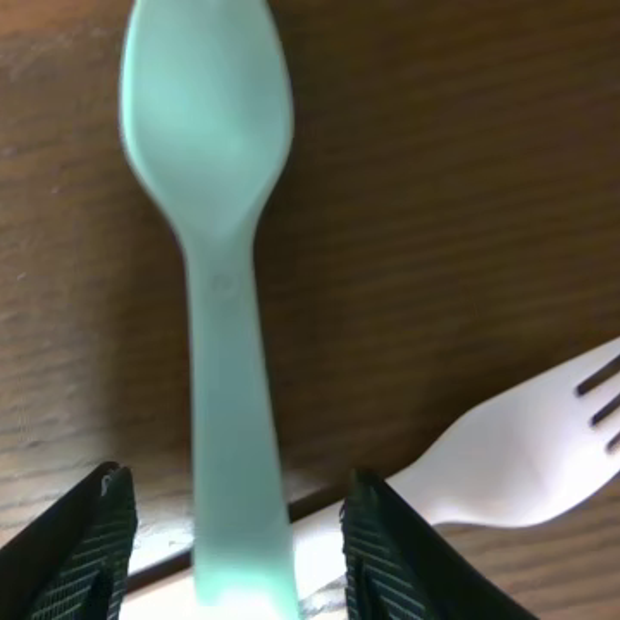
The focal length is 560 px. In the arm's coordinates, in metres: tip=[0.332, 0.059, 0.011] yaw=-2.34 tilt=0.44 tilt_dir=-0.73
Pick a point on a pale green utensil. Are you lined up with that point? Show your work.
Pale green utensil: at (205, 88)
Where the gripper would land: (233, 489)
Offset right in the image ~ -0.005 m
Offset up in the image ~ 0.077 m
Image right, in the arm's axes = (cos(yaw), sin(yaw)) = (cos(-2.34), sin(-2.34)) = (-0.696, -0.718)
Image up, in the arm's axes = (-sin(yaw), cos(yaw)) = (0.718, -0.696)
Move = offset right * image right + offset up * image up = -0.005 * (-0.696, -0.718) + 0.077 * (0.718, -0.696) = (0.059, -0.050) m
Target = tip + move = (0.332, 0.059) + (0.059, -0.050) = (0.391, 0.009) m
Length of the move = sqrt(0.059**2 + (-0.050)**2) = 0.077 m
Lined up (within 0.02 m)? 0.077 >= 0.02, so no
